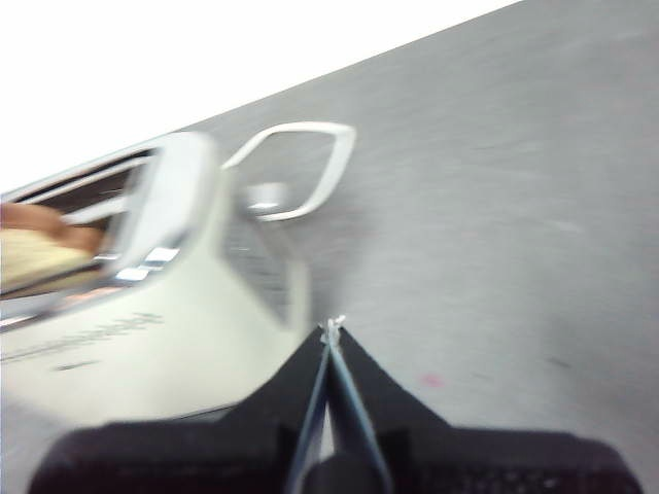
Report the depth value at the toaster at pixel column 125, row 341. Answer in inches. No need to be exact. 12 in
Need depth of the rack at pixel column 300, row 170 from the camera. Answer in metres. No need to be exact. 0.58 m
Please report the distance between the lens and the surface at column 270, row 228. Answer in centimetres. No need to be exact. 37 cm
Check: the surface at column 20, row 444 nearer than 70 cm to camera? Yes
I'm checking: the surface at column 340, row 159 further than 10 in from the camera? Yes
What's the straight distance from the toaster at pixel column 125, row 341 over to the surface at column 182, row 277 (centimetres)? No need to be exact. 7 cm
